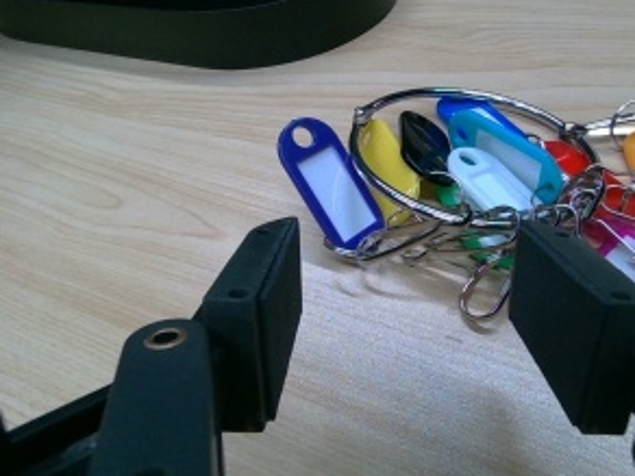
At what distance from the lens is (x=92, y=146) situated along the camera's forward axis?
22.5 centimetres

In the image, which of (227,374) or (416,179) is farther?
(416,179)

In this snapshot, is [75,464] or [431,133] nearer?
[75,464]

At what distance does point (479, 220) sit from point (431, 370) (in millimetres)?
43

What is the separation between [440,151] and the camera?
16.4 cm

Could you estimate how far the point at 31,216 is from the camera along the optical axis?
0.20 metres

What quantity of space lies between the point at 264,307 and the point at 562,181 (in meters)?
0.11

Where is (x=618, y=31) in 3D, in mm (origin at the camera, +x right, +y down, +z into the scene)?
(143, -99, 210)

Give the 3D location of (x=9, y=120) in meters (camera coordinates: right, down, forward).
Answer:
(-0.153, -0.059, 0.254)

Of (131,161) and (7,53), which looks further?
(7,53)

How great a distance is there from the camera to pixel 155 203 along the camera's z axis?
0.19 metres

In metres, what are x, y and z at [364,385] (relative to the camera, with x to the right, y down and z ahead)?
(0.013, 0.039, 0.125)

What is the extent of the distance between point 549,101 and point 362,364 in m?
0.14

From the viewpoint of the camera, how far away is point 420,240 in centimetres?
13.3

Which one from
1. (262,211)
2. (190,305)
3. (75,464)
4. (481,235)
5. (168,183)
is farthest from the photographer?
(168,183)

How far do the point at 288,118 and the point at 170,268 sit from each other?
85 millimetres

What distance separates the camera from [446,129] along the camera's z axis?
0.610 feet

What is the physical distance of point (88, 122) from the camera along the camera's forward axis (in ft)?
0.78

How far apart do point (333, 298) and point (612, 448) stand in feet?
0.27

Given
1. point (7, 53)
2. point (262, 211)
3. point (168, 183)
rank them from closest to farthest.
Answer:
point (262, 211) → point (168, 183) → point (7, 53)

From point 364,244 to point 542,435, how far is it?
0.07 metres

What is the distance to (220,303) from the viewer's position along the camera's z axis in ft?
0.24

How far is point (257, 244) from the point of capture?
0.09 metres
